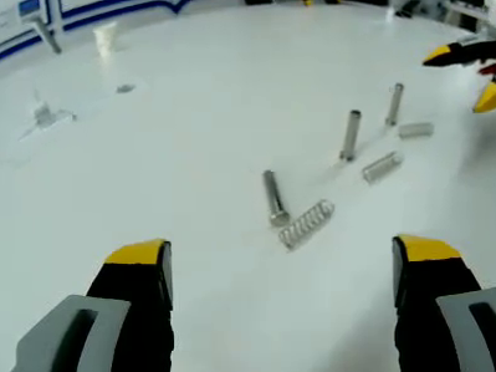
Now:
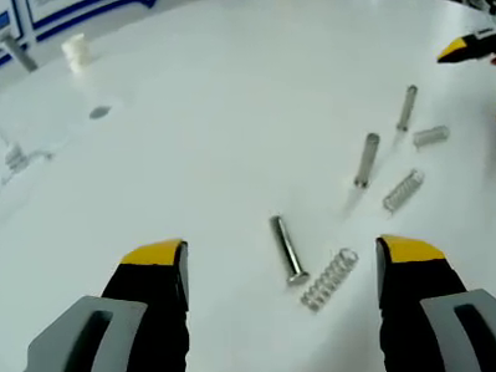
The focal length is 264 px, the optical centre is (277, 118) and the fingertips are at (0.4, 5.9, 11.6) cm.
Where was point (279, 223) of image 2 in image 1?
[269, 176]
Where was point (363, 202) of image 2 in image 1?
[345, 172]
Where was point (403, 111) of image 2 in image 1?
[391, 107]
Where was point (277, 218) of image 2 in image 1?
[268, 172]
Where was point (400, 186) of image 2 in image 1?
[379, 162]
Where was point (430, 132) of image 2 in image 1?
[415, 125]
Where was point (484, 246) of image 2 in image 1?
[458, 223]
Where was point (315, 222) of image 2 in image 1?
[301, 180]
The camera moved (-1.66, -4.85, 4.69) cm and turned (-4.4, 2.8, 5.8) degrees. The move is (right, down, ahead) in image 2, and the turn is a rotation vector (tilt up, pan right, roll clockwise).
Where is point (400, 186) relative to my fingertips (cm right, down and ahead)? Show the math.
Same point in image 1: (379, 162)
Lens distortion: too large to triangulate
Depth by eye ≈ 21.9 cm
Right of the camera ≈ 11.4 cm
Down from the camera ≈ 6.2 cm
Offset = (right, down, depth) - fingertips = (11.4, 6.2, 21.9) - (0.4, 5.9, 11.6) = (11.0, 0.3, 10.3) cm
Between the fingers? no
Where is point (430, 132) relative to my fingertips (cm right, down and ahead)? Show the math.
Same point in image 1: (415, 125)
Lens distortion: too large to triangulate
Depth by eye ≈ 27.5 cm
Right of the camera ≈ 18.2 cm
Down from the camera ≈ 1.6 cm
Offset = (right, down, depth) - fingertips = (18.2, 1.6, 27.5) - (0.4, 5.9, 11.6) = (17.8, -4.3, 15.9) cm
Between the fingers? no
